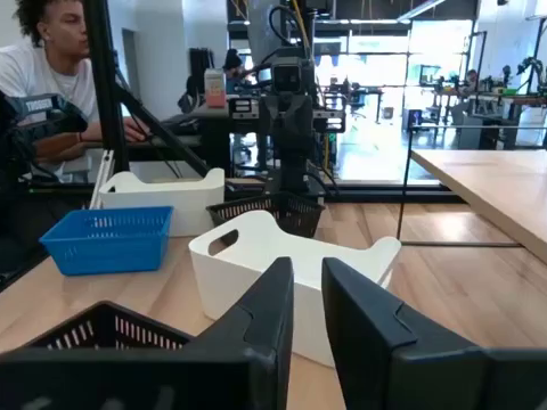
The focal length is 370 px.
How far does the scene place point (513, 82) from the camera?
11.158 ft

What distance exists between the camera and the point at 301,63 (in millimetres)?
577

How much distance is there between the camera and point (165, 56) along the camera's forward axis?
390.9 cm

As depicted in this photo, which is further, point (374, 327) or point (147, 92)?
point (147, 92)

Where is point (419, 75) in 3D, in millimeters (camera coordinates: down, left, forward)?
(-1272, -1441, 3647)

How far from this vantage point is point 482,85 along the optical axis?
3.47 meters

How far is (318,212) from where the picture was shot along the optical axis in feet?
1.98

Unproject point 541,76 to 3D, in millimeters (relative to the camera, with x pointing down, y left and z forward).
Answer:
(-1114, -2332, 3191)

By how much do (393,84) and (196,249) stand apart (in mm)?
3546

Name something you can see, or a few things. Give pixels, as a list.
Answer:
- person [34,80]

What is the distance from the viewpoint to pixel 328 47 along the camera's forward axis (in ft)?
11.50

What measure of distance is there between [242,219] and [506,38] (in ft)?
13.49

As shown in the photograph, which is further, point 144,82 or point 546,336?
point 144,82

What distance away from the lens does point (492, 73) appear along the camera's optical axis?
11.766ft

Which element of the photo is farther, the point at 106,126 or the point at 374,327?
the point at 106,126

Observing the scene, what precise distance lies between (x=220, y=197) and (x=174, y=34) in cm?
380.9

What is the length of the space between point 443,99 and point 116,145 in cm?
346.8

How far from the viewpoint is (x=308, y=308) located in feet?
1.03
